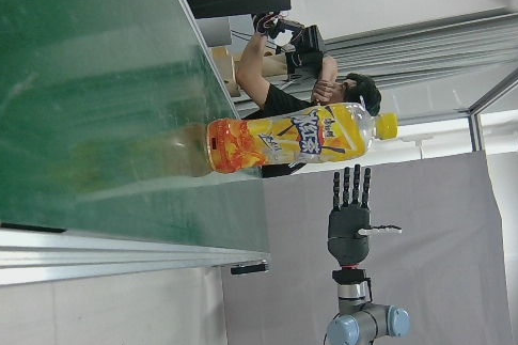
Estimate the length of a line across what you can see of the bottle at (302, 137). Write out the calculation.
Actual span: about 6.0 cm
Endpoints: (299, 111), (305, 161)
Span in pixels = sqrt((305 - 299)^2 + (161 - 111)^2) = 50 px
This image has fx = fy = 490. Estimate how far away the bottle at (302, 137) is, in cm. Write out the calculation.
Distance = focal length * actual span / span in pixels = 490 * 6.0 / 50 = 58.8 cm
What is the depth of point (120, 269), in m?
0.269
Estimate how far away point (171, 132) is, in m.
0.416
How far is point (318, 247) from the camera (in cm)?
166.7
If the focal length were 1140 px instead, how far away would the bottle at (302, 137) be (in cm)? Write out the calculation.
Distance = focal length * actual span / span in pixels = 1140 * 6.0 / 50 = 136.8 cm
